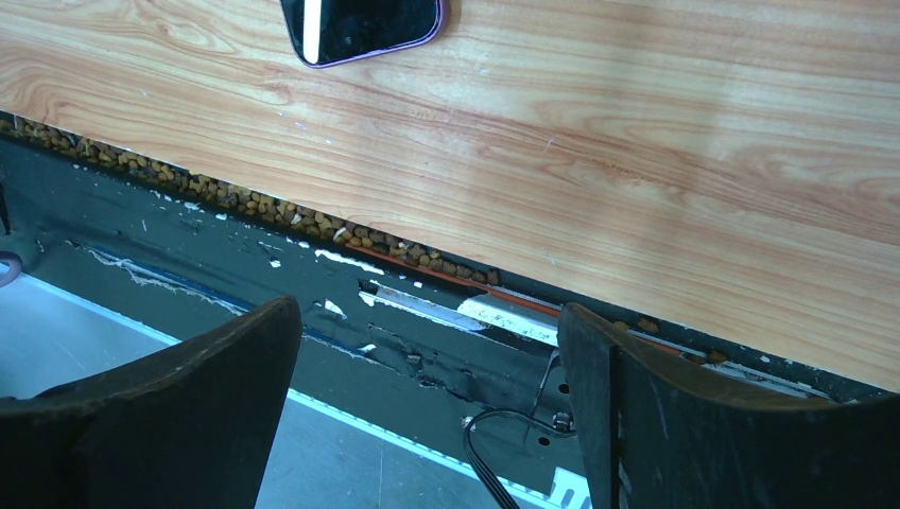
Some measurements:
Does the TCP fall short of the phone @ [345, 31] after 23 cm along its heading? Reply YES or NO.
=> NO
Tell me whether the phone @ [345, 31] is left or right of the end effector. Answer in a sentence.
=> For alignment with the phone @ [345, 31], the direction of travel is left.
